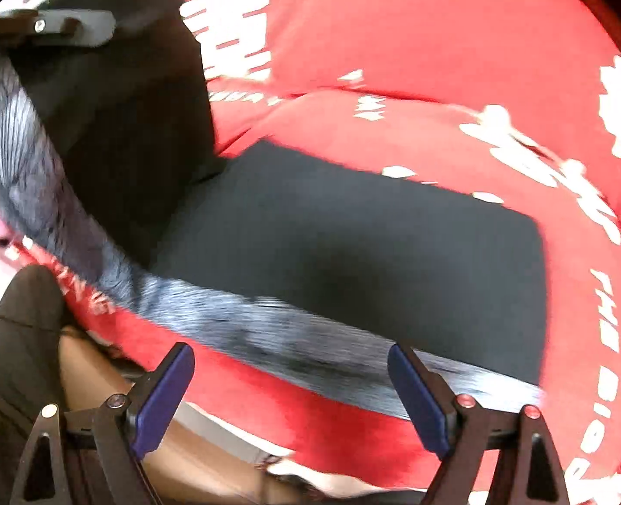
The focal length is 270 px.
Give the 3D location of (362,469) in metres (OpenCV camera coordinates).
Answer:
(0.041, 0.151, 0.139)

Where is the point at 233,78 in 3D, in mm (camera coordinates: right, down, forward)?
(-161, -391, 485)

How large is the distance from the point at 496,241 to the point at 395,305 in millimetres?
110

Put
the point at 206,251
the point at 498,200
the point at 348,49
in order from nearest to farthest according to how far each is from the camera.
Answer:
the point at 206,251, the point at 498,200, the point at 348,49

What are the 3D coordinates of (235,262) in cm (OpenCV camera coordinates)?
(-5.7, 0.7, 19.8)

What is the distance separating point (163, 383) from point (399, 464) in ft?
0.55

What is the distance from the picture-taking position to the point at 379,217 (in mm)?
202

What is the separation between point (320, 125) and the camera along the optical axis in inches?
13.39

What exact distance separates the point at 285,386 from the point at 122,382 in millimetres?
231

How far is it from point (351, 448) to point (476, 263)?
6.39 inches

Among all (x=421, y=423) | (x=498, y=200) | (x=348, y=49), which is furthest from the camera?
(x=348, y=49)

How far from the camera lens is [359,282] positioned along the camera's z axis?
179 millimetres

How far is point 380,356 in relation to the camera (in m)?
0.16

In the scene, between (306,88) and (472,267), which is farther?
(306,88)

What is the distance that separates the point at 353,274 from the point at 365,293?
1.6cm

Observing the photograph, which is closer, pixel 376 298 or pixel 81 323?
pixel 376 298

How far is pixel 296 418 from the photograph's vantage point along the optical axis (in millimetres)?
164

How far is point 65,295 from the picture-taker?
26.7 centimetres

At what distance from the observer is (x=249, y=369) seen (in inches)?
7.17

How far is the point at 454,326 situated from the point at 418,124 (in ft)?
1.01

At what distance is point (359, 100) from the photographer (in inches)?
15.86

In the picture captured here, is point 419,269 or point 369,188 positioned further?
point 369,188

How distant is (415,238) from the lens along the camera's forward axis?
190 mm
